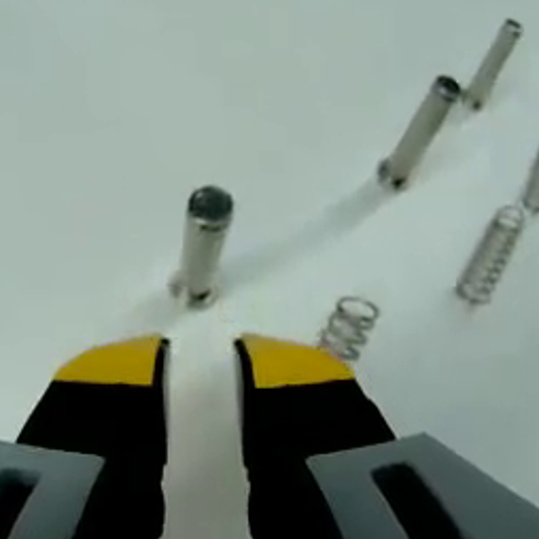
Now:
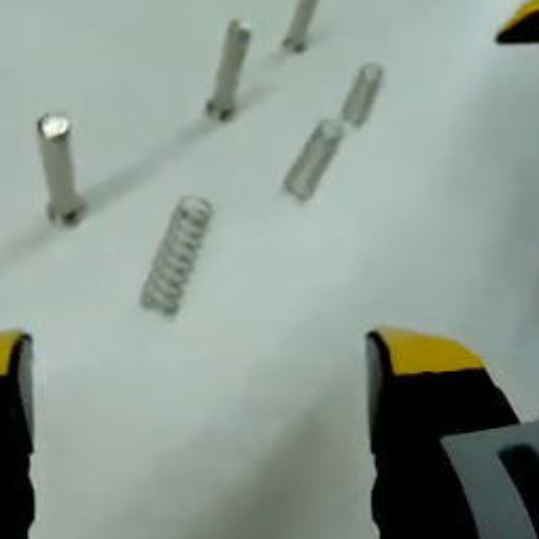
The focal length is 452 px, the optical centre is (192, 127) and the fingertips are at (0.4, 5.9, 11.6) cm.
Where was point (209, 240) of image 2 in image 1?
[370, 347]
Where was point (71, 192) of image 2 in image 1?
[209, 274]
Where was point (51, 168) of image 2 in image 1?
[191, 253]
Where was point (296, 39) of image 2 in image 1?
[475, 95]
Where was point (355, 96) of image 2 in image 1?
[536, 178]
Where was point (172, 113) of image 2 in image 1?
[325, 172]
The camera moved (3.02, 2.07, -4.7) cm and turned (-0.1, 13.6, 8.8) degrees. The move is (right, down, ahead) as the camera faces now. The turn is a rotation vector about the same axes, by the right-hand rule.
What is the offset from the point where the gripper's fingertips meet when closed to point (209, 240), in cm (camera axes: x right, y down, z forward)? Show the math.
In image 1: (370, 347)
Lens distortion: too large to triangulate
Depth by eye ≈ 19.7 cm
Right of the camera = (x - centre x) × depth / focal length = (209 - 192) × 19.7 / 452 = 0.7 cm
Down from the camera = (y - centre y) × depth / focal length = (240 - 127) × 19.7 / 452 = 4.9 cm
From the fingertips = (right, down, depth) - fingertips = (0.7, 4.9, 19.7) - (0.4, 5.9, 11.6) = (0.3, -1.0, 8.1) cm
Between the fingers? no
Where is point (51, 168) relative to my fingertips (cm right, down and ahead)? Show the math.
In image 1: (191, 253)
Lens distortion: small
Without the rotation = (191, 253) rotated by (0.1, -13.6, -8.8) degrees = (102, 262)
Parallax in y = 262 - 168 = 94 px
Pixels from centre = 262 - 127 = 135 px
Depth = (focal length × move down - pixels from centre × move ahead) / parallax = (452 × 2.07 - 135 × (-4.7)) / 94 = (935.64 - (-634.5)) / 94 = 1570.14 / 94 = 16.7 cm
Right of the camera ≈ -5.4 cm
Down from the camera ≈ 1.6 cm
From the fingertips = (right, down, depth) - fingertips = (-5.4, 1.6, 16.7) - (0.4, 5.9, 11.6) = (-5.8, -4.3, 5.1) cm
Between the fingers? no
